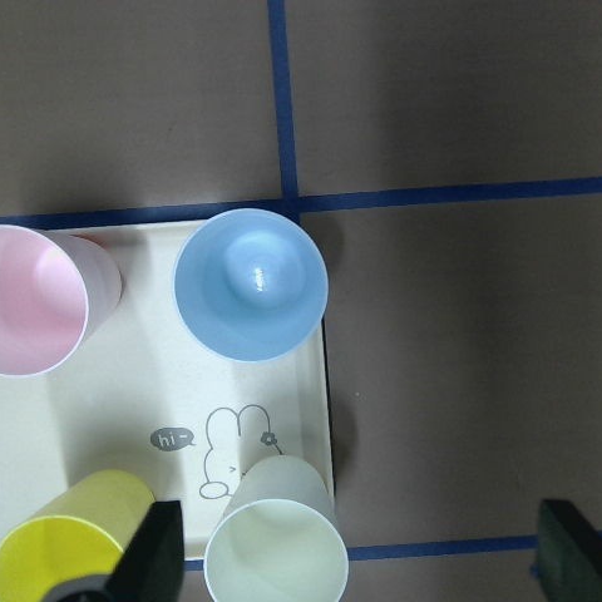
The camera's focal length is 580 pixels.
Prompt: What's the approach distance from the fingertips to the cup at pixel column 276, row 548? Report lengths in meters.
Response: About 0.203m.

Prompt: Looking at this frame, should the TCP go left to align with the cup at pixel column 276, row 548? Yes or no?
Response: yes

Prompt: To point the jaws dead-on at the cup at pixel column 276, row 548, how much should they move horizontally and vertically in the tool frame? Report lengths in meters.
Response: 0.042m left and 0.125m down.

